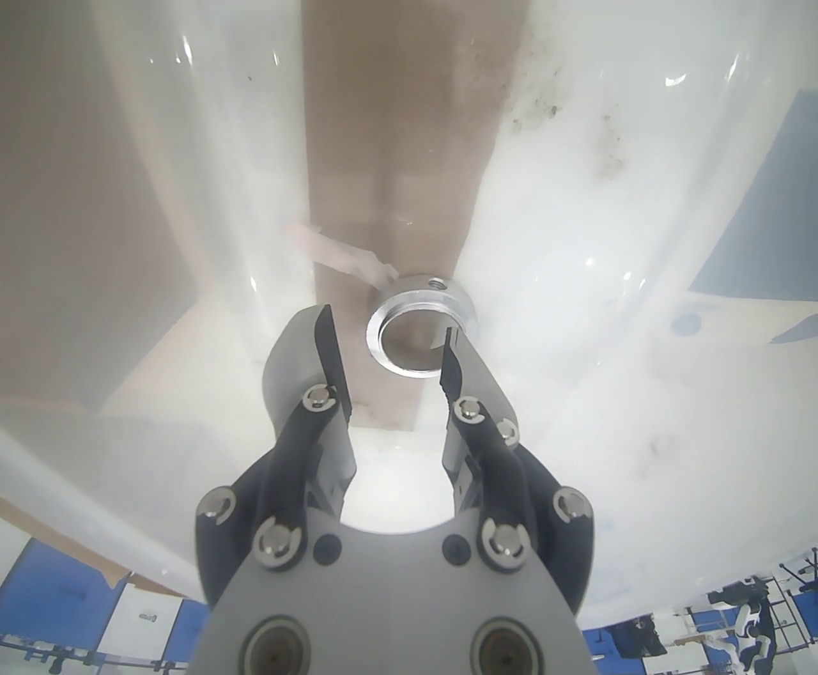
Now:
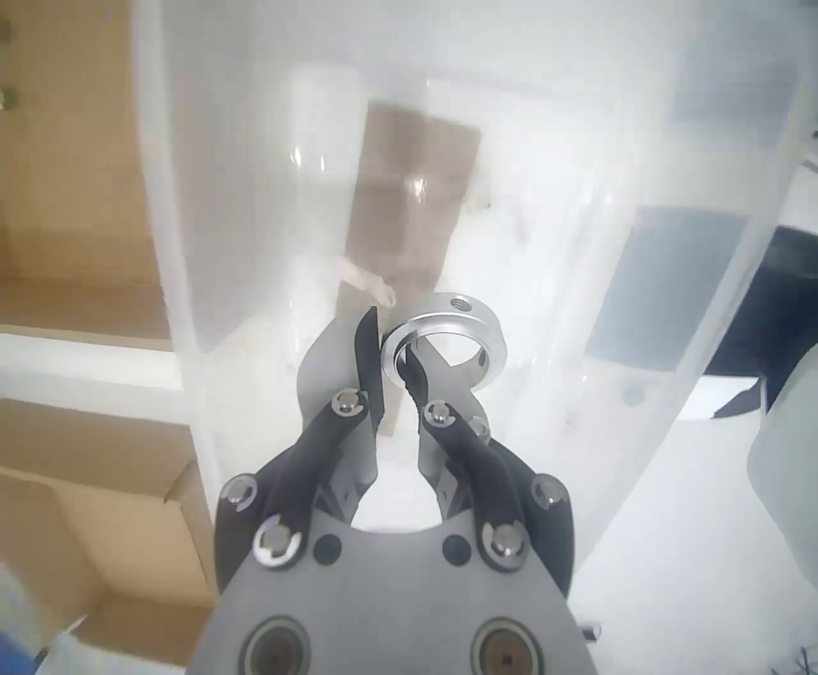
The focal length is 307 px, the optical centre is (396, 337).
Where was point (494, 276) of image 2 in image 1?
[552, 238]
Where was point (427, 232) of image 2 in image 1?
[440, 173]
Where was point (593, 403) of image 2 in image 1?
[673, 397]
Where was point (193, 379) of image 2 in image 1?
[165, 383]
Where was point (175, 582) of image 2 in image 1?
hidden
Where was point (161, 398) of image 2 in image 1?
[140, 402]
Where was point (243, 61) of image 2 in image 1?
out of view
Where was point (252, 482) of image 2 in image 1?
on the gripper
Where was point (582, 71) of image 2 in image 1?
out of view
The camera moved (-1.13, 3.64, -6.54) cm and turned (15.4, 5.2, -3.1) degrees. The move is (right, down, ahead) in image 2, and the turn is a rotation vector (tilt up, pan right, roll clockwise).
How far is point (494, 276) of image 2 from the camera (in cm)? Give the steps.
In image 1: (552, 238)
Lens distortion: small
Without the rotation = (552, 238) rotated by (-15.4, -5.2, 3.1) degrees = (515, 333)
Shift in y = 333 - 276 = 57 px
Pixels from centre = 333 - 337 = -4 px
Depth = (focal length * move down - pixels from centre * move ahead) / shift = (307 * 3.64 - (-4) * (-6.54)) / 57 = (1117.48 - 26.16) / 57 = 1091.32 / 57 = 19.1 cm
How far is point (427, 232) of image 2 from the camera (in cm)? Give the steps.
In image 1: (440, 173)
Lens distortion: small
Without the rotation = (440, 173) rotated by (-15.4, -5.2, 3.1) degrees = (415, 270)
Shift in y = 270 - 232 = 38 px
Pixels from centre = 270 - 337 = -67 px
Depth = (focal length * move down - pixels from centre * move ahead) / shift = (307 * 3.64 - (-67) * (-6.54)) / 38 = (1117.48 - 438.18) / 38 = 679.3 / 38 = 17.9 cm
